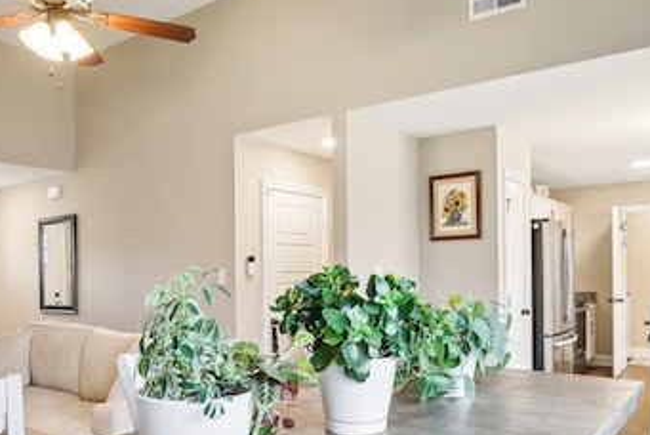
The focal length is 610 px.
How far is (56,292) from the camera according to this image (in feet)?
20.7

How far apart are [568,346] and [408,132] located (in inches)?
100

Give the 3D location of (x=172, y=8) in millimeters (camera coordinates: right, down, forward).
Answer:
(-1265, -1719, 5197)

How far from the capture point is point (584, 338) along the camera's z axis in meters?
7.06

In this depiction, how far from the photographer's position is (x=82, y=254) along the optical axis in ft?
19.8

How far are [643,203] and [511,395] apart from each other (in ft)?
23.0

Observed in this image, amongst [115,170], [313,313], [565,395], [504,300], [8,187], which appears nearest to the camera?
[313,313]

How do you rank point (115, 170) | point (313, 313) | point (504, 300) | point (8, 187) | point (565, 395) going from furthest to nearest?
1. point (8, 187)
2. point (115, 170)
3. point (504, 300)
4. point (565, 395)
5. point (313, 313)

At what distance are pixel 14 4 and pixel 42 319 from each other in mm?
3171

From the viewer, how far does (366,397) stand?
3.90 feet

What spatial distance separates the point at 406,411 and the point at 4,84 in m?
5.56

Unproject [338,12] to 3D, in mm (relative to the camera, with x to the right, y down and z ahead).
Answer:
(91, -1401, 4319)

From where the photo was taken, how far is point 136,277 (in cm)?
553

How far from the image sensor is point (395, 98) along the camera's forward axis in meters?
3.99

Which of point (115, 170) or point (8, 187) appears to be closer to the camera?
point (115, 170)

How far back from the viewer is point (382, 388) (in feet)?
3.94

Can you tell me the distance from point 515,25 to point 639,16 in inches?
25.4

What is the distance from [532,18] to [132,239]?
3.82 meters

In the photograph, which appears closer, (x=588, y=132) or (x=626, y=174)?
(x=588, y=132)

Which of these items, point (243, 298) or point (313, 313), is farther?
point (243, 298)

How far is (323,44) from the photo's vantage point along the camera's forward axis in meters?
4.39

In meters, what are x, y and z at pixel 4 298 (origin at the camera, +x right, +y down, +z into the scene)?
(-3.71, 0.95, 7.04)

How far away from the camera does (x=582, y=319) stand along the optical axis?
7098 mm
